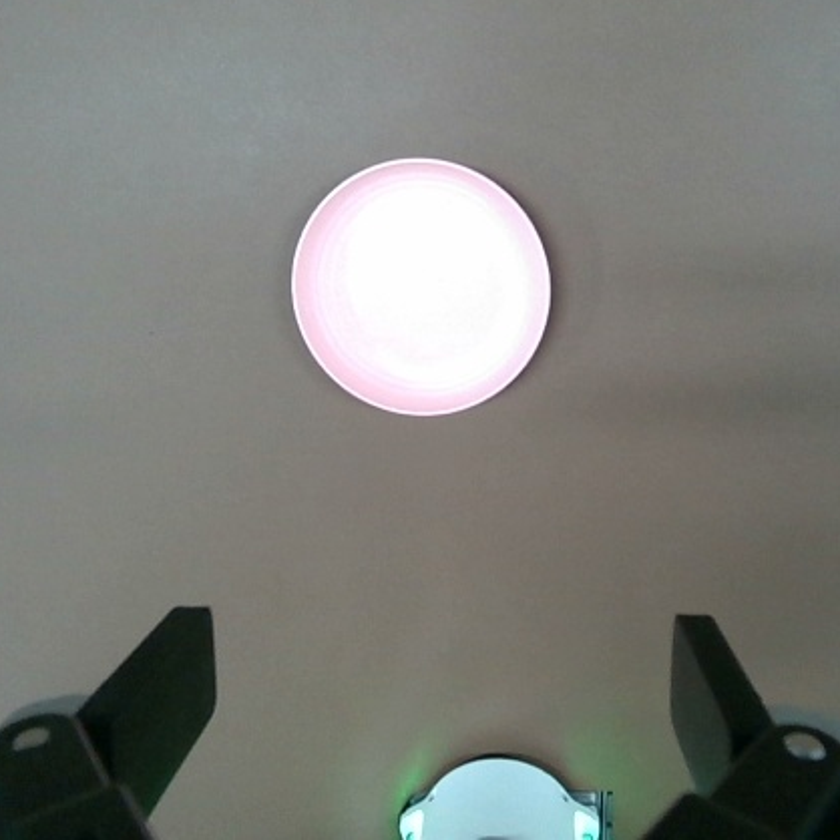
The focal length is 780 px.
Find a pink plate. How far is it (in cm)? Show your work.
Position in the image: (421, 268)
Edge pixels: (292, 287), (549, 287)
Apparent size = 549 - 292 = 257 px
Physical size ≈ 19.7 cm
Distance from the camera = focal length · physical size / apparent size = 780 · 19.7 / 257 = 59.8 cm
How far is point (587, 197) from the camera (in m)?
0.599
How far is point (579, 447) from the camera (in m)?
0.647
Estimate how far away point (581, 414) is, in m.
0.641
